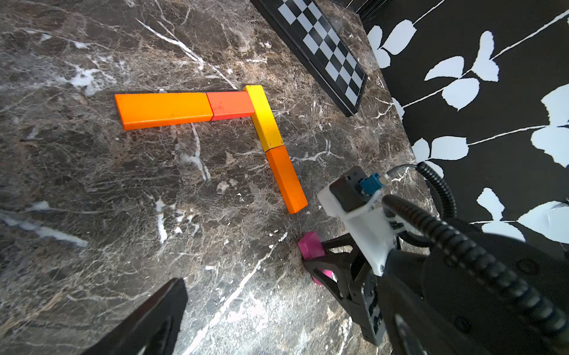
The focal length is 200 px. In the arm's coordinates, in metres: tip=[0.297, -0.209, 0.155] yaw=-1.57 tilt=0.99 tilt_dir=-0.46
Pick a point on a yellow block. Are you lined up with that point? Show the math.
Yellow block: at (263, 119)
Where the gripper would land if lowered straight down: (201, 270)
Offset right in the image ~ 0.055 m
Offset up in the image ~ 0.183 m
Image right, in the arm's axes = (cos(yaw), sin(yaw)) = (cos(-1.57), sin(-1.57)) = (0.001, -1.000)
Image up, in the arm's axes = (-sin(yaw), cos(yaw)) = (1.000, 0.001)
Move = offset right * image right + offset up * image up = 0.055 * (0.001, -1.000) + 0.183 * (1.000, 0.001) = (0.183, -0.055) m
Goal = tip + move = (0.297, -0.209) + (0.183, -0.055) = (0.480, -0.264) m
Length of the move = sqrt(0.183**2 + (-0.055)**2) = 0.191 m
Lined up (within 0.02 m)? 0.191 >= 0.02, so no
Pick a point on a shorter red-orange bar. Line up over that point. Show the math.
Shorter red-orange bar: at (277, 154)
Where the gripper would land if lowered straight down: (201, 270)
Offset right in the image ~ 0.080 m
Offset up in the image ~ 0.139 m
Image right, in the arm's axes = (cos(yaw), sin(yaw)) = (cos(-1.57), sin(-1.57)) = (0.001, -1.000)
Image up, in the arm's axes = (-sin(yaw), cos(yaw)) = (1.000, 0.001)
Move = offset right * image right + offset up * image up = 0.080 * (0.001, -1.000) + 0.139 * (1.000, 0.001) = (0.139, -0.080) m
Goal = tip + move = (0.297, -0.209) + (0.139, -0.080) = (0.436, -0.289) m
Length of the move = sqrt(0.139**2 + (-0.080)**2) = 0.160 m
Lined up already (within 0.02 m)? 0.160 >= 0.02, so no
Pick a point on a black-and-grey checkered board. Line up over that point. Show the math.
Black-and-grey checkered board: at (297, 15)
Where the gripper would land if lowered straight down: (201, 270)
Offset right in the image ~ 0.107 m
Offset up in the image ~ 0.410 m
Image right, in the arm's axes = (cos(yaw), sin(yaw)) = (cos(-1.57), sin(-1.57)) = (0.001, -1.000)
Image up, in the arm's axes = (-sin(yaw), cos(yaw)) = (1.000, 0.001)
Move = offset right * image right + offset up * image up = 0.107 * (0.001, -1.000) + 0.410 * (1.000, 0.001) = (0.410, -0.107) m
Goal = tip + move = (0.297, -0.209) + (0.410, -0.107) = (0.707, -0.316) m
Length of the move = sqrt(0.410**2 + (-0.107)**2) = 0.424 m
Lined up already (within 0.02 m)? 0.424 >= 0.02, so no
